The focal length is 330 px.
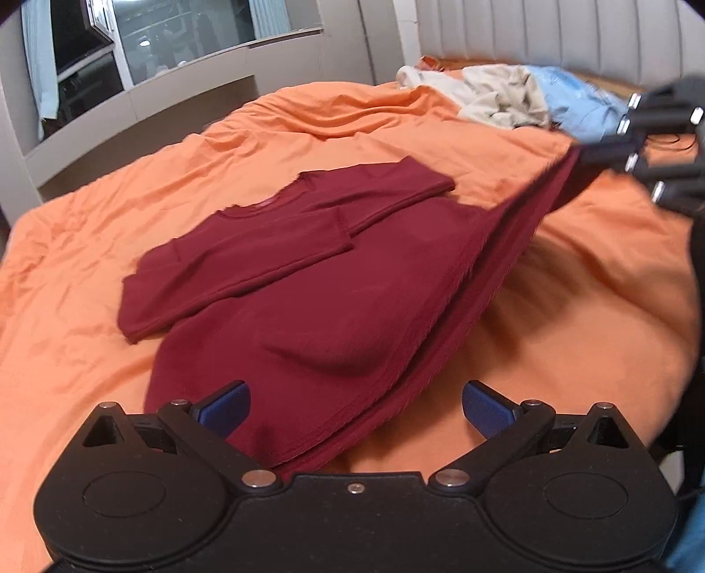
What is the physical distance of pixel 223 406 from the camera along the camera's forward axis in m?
0.113

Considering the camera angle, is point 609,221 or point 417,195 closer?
point 609,221

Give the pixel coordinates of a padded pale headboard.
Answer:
(550, 31)

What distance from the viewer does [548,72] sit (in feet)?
2.120

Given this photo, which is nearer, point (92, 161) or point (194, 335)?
point (194, 335)

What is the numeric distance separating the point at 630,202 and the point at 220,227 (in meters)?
0.618

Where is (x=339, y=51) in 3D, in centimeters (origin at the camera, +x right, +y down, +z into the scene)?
(-11.2, -146.3, 149.1)

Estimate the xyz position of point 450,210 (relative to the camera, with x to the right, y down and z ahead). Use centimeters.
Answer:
(11.0, -11.4, 37.6)

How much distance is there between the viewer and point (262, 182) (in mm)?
603

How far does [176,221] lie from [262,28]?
6.200 feet

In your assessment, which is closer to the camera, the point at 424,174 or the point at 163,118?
the point at 424,174

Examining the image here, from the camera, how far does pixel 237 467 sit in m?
0.064

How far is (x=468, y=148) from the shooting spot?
0.523 meters

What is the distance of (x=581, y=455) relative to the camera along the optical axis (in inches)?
2.31

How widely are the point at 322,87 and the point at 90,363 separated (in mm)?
895

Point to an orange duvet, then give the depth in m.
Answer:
[308,128], 0.802 m

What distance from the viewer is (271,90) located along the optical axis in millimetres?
1462

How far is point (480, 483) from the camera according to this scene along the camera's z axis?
0.059 metres
